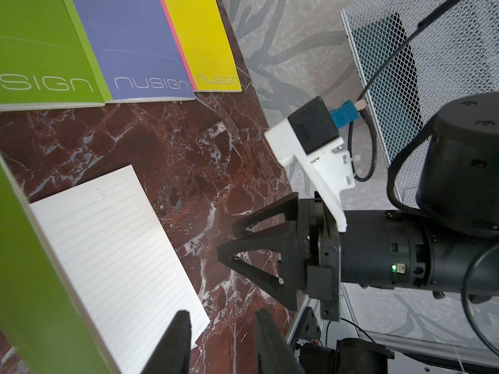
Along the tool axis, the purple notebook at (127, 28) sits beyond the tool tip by 283 mm.
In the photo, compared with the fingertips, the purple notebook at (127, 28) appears higher.
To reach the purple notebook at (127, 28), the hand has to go left.
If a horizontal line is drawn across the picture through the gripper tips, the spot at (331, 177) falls above it.
